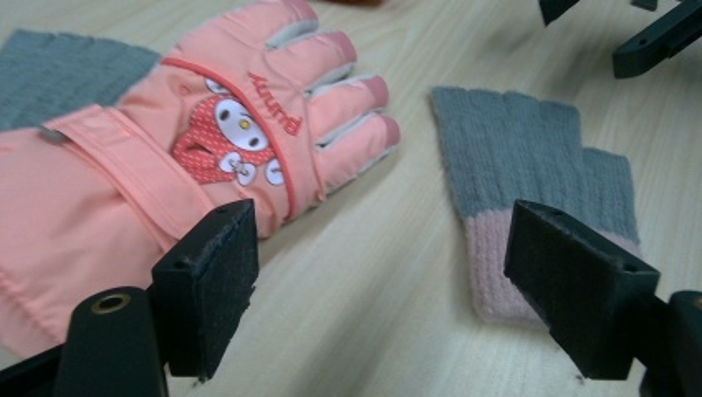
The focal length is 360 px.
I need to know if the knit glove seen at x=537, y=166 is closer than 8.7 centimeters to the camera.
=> Nope
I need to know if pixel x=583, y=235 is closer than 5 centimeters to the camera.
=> Nope
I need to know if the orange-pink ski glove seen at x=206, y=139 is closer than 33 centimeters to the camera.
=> Yep
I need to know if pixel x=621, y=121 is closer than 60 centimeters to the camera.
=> Yep
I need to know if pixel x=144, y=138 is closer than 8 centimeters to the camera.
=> Nope
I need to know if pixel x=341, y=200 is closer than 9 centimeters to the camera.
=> Nope
